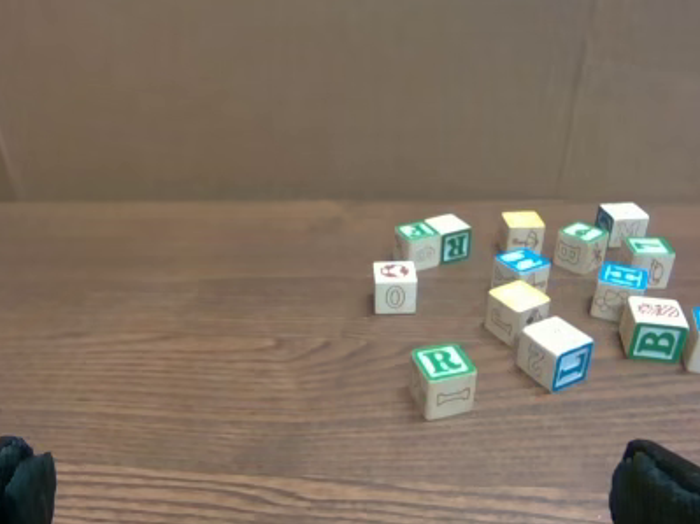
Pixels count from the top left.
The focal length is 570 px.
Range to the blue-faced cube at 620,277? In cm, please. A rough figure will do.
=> 40 cm, roughly.
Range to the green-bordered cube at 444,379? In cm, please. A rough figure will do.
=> 32 cm, roughly.
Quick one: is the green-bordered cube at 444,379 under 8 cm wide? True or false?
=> True.
